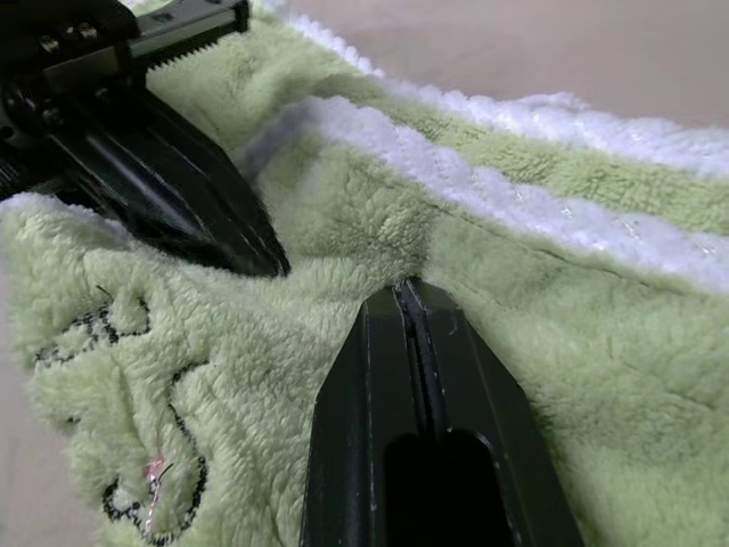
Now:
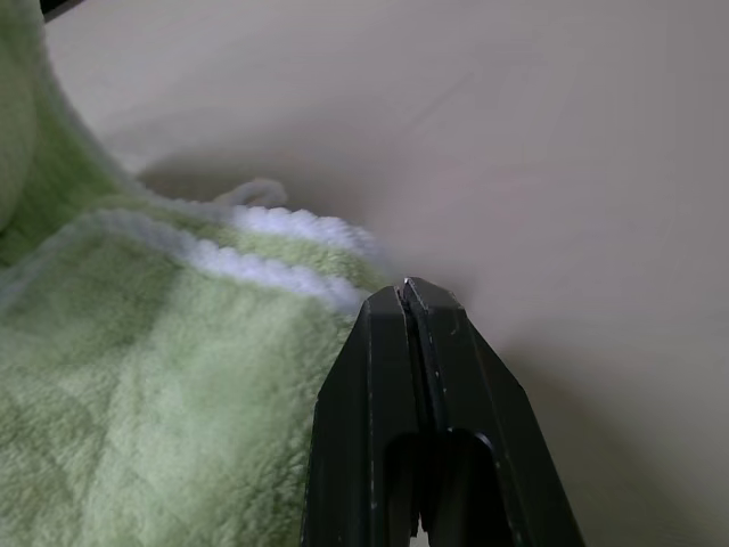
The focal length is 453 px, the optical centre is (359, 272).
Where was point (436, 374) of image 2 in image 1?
on the gripper
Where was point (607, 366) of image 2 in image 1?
out of view
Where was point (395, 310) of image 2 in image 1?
on the gripper
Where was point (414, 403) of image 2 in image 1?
on the gripper
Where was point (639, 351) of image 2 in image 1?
out of view
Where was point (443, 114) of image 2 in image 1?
out of view
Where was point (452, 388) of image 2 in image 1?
on the gripper
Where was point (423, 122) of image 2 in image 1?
out of view
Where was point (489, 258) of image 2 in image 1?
out of view
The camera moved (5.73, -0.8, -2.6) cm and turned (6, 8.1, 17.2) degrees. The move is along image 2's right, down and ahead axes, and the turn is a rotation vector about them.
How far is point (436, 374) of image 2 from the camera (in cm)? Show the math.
In image 1: it moves with the camera, so can't triangulate
Estimated depth ≈ 6.5 cm
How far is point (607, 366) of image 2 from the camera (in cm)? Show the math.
In image 1: out of view, so can't triangulate
Estimated depth ≈ 10.0 cm
